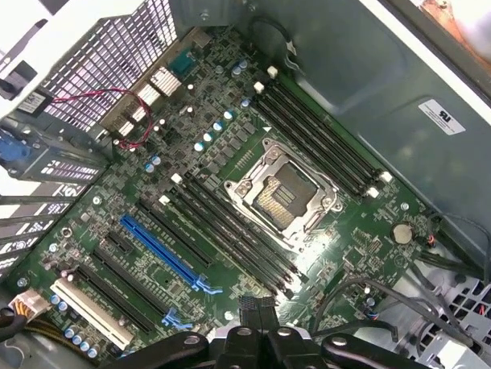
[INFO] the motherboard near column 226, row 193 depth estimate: 31 centimeters
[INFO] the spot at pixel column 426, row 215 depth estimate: 32 centimeters
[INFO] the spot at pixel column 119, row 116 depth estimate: 28 centimeters
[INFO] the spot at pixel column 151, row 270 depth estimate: 30 centimeters
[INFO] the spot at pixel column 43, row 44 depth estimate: 15 centimeters
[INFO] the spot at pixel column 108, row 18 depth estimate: 16 centimeters
